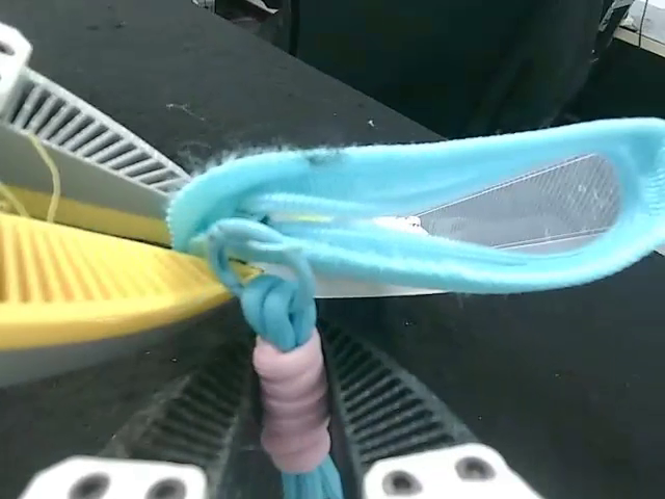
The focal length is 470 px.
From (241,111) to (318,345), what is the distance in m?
0.344

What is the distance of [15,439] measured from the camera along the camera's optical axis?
0.188 m

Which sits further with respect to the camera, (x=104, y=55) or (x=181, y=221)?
(x=104, y=55)

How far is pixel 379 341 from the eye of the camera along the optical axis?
0.261 m

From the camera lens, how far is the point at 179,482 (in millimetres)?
72

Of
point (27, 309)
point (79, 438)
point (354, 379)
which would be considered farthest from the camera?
point (79, 438)

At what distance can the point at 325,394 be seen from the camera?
4.39 inches

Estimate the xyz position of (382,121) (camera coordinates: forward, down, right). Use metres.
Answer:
(0.458, -0.126, 0.040)

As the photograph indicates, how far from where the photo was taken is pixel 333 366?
0.356 ft

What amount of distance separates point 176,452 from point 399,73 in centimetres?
67.2

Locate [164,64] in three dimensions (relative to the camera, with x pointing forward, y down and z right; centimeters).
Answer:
(44.3, -17.4, -16.7)

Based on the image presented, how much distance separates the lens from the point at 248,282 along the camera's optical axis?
0.108 m

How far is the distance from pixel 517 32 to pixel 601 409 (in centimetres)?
48.7

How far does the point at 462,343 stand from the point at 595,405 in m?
0.080

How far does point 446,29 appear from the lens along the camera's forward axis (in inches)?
23.89

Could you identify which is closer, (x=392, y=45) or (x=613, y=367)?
(x=613, y=367)

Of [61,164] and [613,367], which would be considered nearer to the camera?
[61,164]

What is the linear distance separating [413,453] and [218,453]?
35mm

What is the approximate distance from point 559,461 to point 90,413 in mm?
224

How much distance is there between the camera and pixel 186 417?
9.1 centimetres

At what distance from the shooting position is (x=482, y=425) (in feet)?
0.791

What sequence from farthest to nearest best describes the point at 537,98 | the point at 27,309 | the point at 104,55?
the point at 537,98
the point at 104,55
the point at 27,309

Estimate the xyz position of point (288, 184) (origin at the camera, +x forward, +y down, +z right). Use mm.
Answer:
(100, -14, -11)
